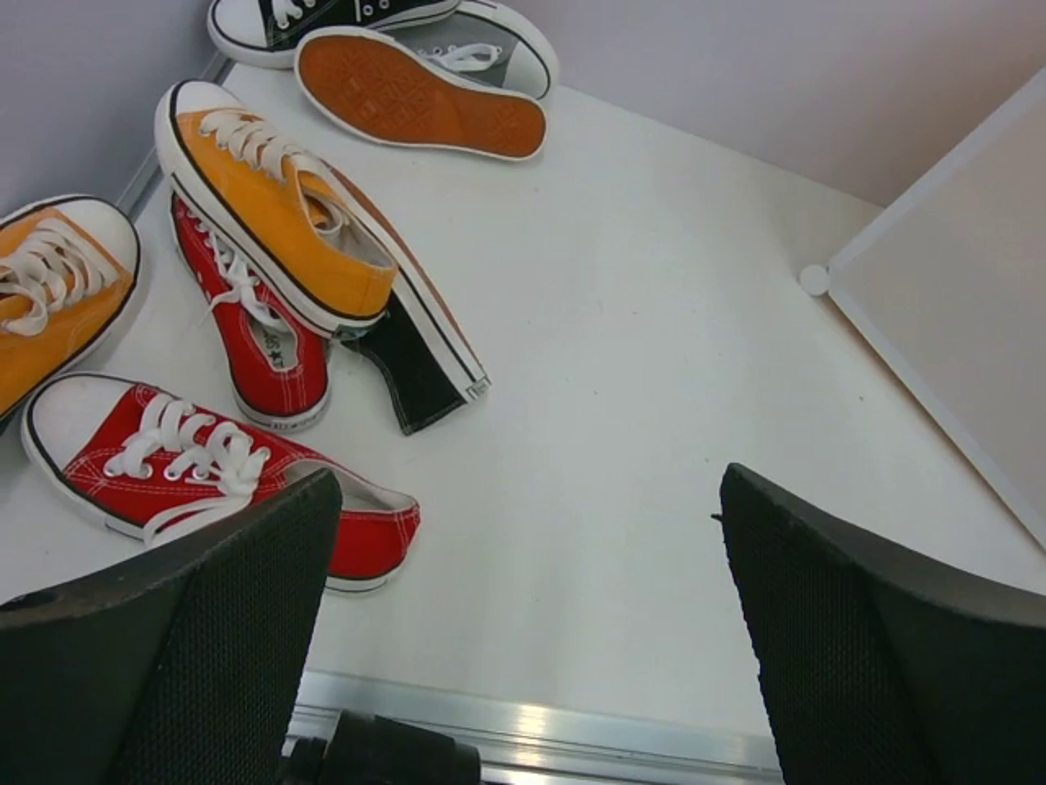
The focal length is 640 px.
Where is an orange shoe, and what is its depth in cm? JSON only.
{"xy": [263, 192], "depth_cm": 44.5}
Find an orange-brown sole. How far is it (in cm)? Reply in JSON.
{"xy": [365, 80], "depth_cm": 60.2}
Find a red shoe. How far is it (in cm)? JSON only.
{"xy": [154, 466], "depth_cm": 38.3}
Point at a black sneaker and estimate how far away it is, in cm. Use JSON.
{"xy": [259, 33], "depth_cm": 61.4}
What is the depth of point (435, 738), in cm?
29.0
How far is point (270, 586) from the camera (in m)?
0.109
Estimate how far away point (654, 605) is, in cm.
49.1
